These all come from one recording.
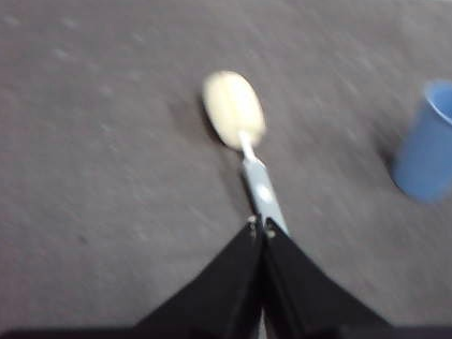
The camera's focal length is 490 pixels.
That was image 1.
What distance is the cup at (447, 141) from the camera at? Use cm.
43.8
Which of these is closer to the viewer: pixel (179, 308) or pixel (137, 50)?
pixel (179, 308)
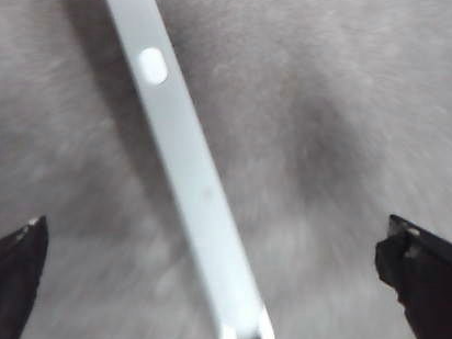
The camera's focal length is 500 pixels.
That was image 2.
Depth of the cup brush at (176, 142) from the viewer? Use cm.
19.8
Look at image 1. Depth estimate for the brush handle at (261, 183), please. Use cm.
43.9
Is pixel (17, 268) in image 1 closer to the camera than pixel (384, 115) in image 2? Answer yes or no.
No
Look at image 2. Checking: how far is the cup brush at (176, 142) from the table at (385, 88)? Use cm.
10.2
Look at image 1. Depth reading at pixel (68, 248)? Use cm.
37.7
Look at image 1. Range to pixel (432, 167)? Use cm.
46.9
